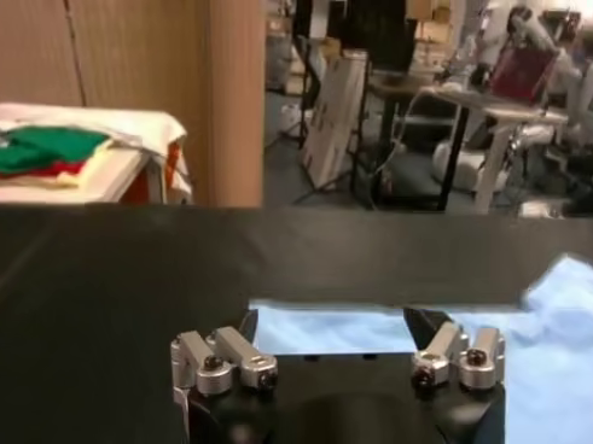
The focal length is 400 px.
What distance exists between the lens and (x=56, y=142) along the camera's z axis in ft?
2.24

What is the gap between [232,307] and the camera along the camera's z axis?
0.40 m

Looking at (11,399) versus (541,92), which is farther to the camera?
(541,92)

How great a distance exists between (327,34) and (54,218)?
261.8cm

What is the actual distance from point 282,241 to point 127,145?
0.47 m

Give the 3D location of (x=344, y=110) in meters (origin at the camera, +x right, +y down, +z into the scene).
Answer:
(0.294, -0.673, 2.386)

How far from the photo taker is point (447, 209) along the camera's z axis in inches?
102.79

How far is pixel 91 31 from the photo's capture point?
1.44m

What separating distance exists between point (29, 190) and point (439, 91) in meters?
1.76

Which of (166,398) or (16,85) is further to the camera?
(16,85)

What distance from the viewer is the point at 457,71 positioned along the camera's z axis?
287.8 centimetres

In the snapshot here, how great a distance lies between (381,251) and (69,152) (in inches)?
20.62

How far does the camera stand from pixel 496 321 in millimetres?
393

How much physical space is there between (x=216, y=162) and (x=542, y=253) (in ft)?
5.13

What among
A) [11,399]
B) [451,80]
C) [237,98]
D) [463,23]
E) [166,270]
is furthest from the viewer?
[463,23]

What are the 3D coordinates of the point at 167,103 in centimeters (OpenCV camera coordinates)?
(-54.3, -50.1, 170.0)

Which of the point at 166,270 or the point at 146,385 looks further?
the point at 166,270

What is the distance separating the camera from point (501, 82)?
5.795 feet

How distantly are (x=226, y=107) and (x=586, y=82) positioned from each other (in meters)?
1.62

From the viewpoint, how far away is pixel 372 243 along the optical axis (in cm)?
52.6

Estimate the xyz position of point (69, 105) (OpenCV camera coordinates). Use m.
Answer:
(-0.863, -0.443, 1.546)

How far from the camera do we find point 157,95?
1666 millimetres

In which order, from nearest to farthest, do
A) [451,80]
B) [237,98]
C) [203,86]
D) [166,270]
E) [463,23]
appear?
[166,270]
[237,98]
[203,86]
[451,80]
[463,23]
